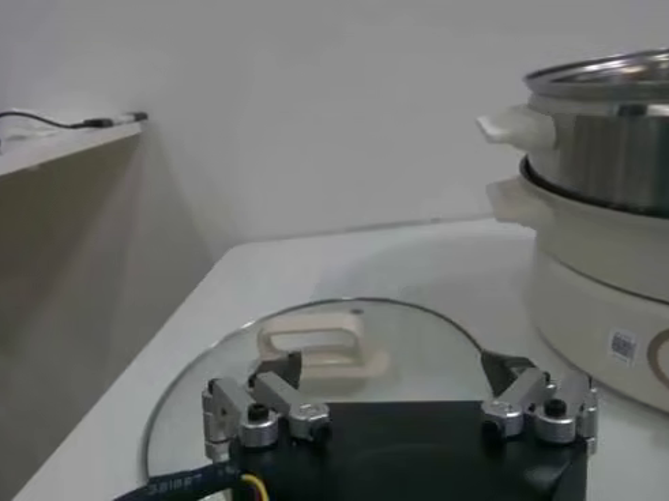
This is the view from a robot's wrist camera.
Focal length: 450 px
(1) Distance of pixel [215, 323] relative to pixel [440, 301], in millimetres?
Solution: They're about 252 millimetres apart.
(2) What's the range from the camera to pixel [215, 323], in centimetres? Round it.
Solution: Around 52 centimetres.
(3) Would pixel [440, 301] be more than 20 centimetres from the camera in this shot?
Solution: yes
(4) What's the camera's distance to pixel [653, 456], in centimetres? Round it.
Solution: Looks like 26 centimetres.
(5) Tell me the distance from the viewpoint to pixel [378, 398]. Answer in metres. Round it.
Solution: About 0.36 metres.
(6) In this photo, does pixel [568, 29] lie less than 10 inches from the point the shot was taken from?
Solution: no
